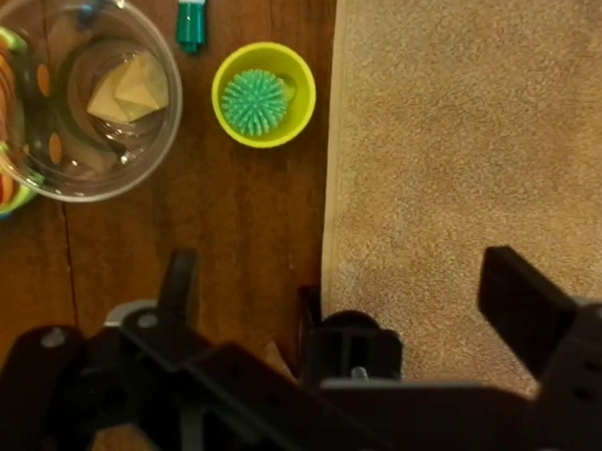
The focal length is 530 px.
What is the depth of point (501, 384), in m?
0.36
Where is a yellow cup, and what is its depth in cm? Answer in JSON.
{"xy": [272, 57], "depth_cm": 30.0}
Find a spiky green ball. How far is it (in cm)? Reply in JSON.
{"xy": [254, 104], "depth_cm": 30.1}
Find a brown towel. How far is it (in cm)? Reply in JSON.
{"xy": [516, 115], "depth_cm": 32.4}
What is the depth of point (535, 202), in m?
0.33
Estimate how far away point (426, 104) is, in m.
0.32
